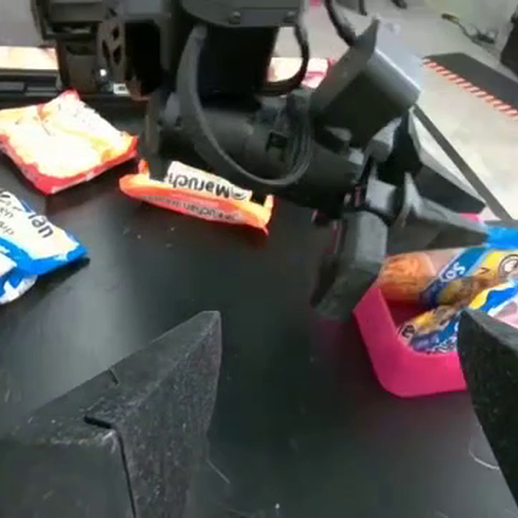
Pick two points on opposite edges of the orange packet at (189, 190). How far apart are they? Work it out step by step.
Real span ≈ 13.6 cm
Edge pixels: (133, 174), (271, 215)
Span in pixels = √((271 − 133)² + (215 − 174)²) = 144 px
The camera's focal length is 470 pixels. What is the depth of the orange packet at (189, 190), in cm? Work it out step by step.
Depth = focal length × real span ÷ span in pixels = 470 × 13.6 ÷ 144 = 44.4 cm
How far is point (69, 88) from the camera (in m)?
0.559
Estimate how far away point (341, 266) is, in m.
0.223
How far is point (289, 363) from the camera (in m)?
0.356
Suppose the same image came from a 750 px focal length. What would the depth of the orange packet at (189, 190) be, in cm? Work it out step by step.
Depth = focal length × real span ÷ span in pixels = 750 × 13.6 ÷ 144 = 70.8 cm
